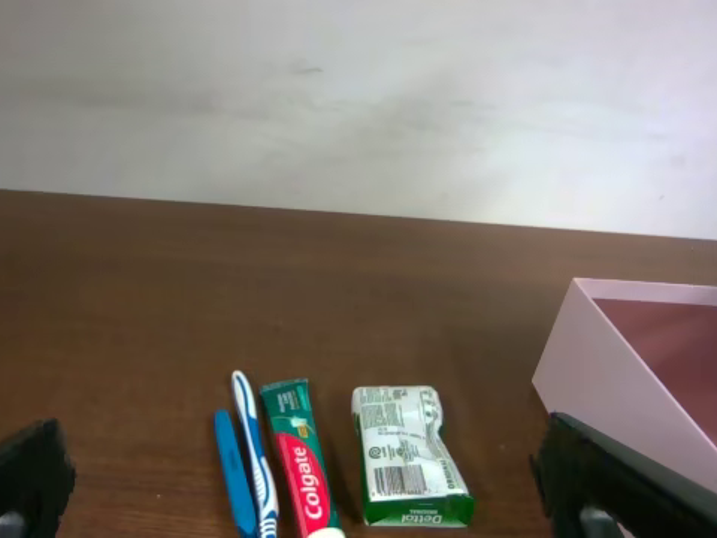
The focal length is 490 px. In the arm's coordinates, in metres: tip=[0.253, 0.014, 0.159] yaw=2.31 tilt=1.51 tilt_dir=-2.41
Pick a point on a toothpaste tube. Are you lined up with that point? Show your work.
Toothpaste tube: pixel (284, 395)
Going straight down, the gripper lands: below the image
Error right in the image ≈ -0.006 m
Error up in the image ≈ 0.179 m
Image right, in the arm's axes = (cos(yaw), sin(yaw)) = (cos(2.31), sin(2.31)) = (-0.674, 0.739)
Image up, in the arm's axes = (-sin(yaw), cos(yaw)) = (-0.739, -0.674)
Move = error right * image right + error up * image up = -0.006 * (-0.674, 0.739) + 0.179 * (-0.739, -0.674) = (-0.128, -0.125) m
New position = tip + move = (0.253, 0.014) + (-0.128, -0.125) = (0.125, -0.111) m
Distance to move = sqrt((-0.128)^2 + (-0.125)^2) = 0.179 m
Lined up (within 0.02 m)? 0.179 >= 0.02, so no
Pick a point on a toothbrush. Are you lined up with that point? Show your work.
Toothbrush: pixel (265, 486)
Going straight down, the gripper lands: below the image
Error right in the image ≈ -0.013 m
Error up in the image ≈ 0.106 m
Image right, in the arm's axes = (cos(yaw), sin(yaw)) = (cos(2.31), sin(2.31)) = (-0.674, 0.739)
Image up, in the arm's axes = (-sin(yaw), cos(yaw)) = (-0.739, -0.674)
Move = error right * image right + error up * image up = -0.013 * (-0.674, 0.739) + 0.106 * (-0.739, -0.674) = (-0.070, -0.081) m
New position = tip + move = (0.253, 0.014) + (-0.070, -0.081) = (0.183, -0.067) m
Distance to move = sqrt((-0.070)^2 + (-0.081)^2) = 0.107 m
Lined up (within 0.02 m)? 0.107 >= 0.02, so no
